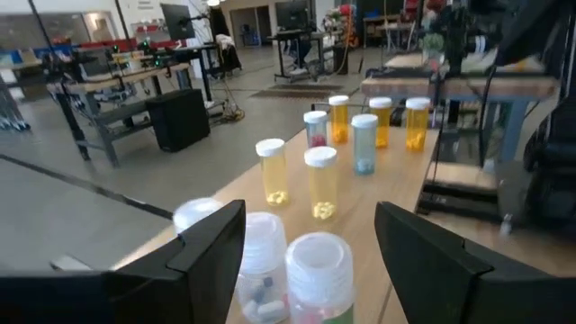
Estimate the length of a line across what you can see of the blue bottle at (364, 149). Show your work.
True span: about 6.5 cm
Edges: (364, 114), (364, 175)
Apparent span = 175 - 114 = 61 px
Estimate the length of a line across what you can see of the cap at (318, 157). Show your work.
True span: about 2.5 cm
Edges: (304, 157), (336, 157)
Apparent span = 336 - 304 = 32 px
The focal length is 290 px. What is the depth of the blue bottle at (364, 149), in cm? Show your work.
Depth = focal length * true span / apparent span = 290 * 6.5 / 61 = 30.9 cm
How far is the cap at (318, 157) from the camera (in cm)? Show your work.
Depth = focal length * true span / apparent span = 290 * 2.5 / 32 = 22.7 cm
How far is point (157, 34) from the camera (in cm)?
390.8
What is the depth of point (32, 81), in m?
4.12
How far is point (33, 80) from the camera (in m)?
4.12
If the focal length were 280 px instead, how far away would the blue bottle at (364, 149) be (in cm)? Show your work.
Depth = focal length * true span / apparent span = 280 * 6.5 / 61 = 29.8 cm
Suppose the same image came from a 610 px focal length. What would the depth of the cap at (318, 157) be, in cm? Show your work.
Depth = focal length * true span / apparent span = 610 * 2.5 / 32 = 47.7 cm
